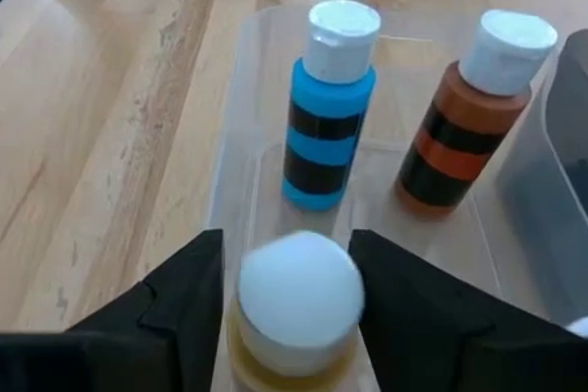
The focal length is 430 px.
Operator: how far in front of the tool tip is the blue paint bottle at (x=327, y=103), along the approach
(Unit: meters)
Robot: 0.078m
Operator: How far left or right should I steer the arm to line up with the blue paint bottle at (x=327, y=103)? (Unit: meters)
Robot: right by 0.024m
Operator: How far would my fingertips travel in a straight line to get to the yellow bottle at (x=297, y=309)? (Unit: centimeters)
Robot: 2.4cm
